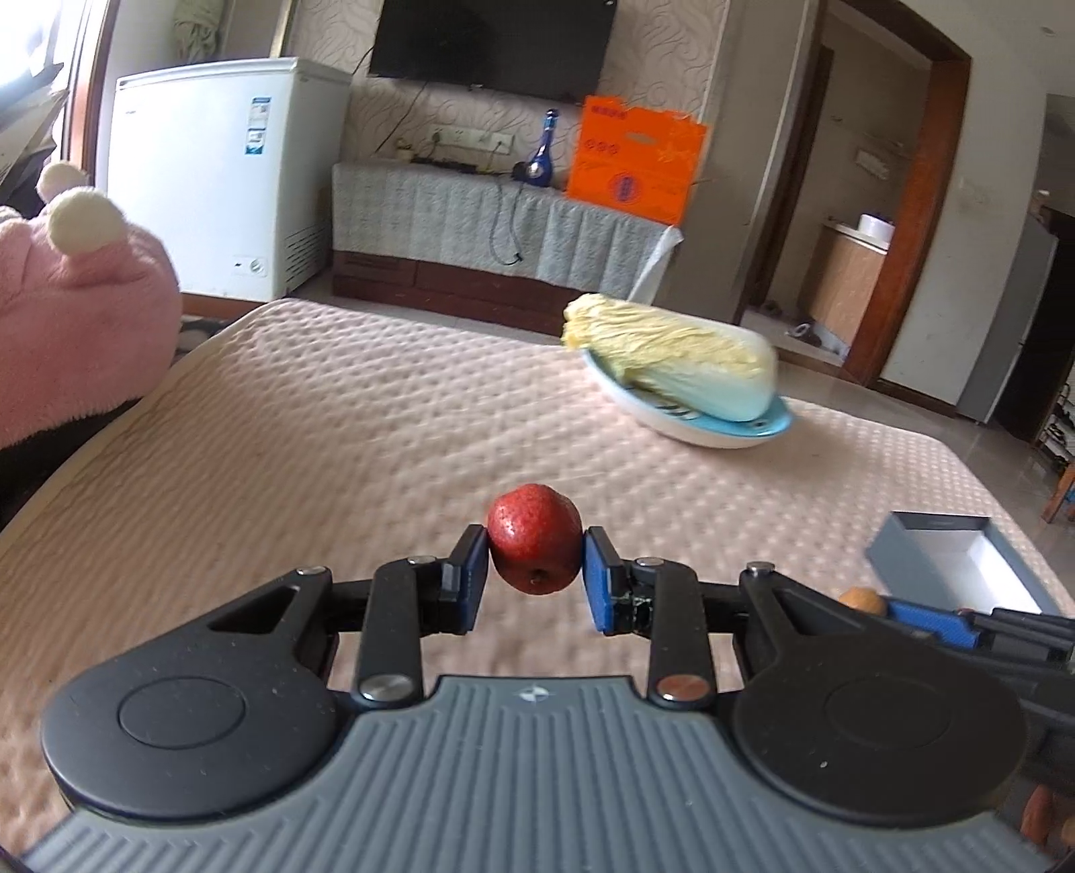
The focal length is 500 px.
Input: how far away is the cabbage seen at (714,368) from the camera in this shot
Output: Approximately 40.4 cm.
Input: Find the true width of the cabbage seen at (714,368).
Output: Looks like 7.3 cm.
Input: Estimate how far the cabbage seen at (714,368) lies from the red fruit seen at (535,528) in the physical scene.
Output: Roughly 31.2 cm.
